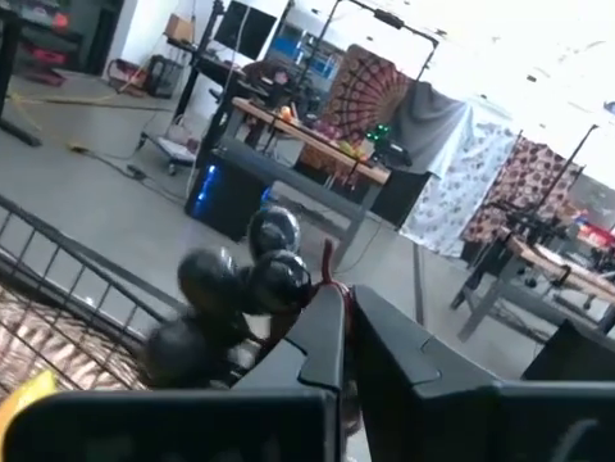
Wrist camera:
Q: What's the z-distance of the spot at pixel [136, 22] from the camera? [feet] Leave out the unit.
A: 13.9
Q: What's the z-distance of the spot at pixel [354, 334] from the camera? [feet] Leave out the unit.
A: 0.3
Q: What's the z-distance of the spot at pixel [96, 128] from the camera? [feet] Leave out the unit.
A: 11.1
Q: What's the z-distance of the spot at pixel [114, 157] from the camera? [feet] Leave out the unit.
A: 10.0
Q: What's the z-distance of the spot at pixel [387, 203] from the camera? [feet] Leave out the unit.
A: 11.7
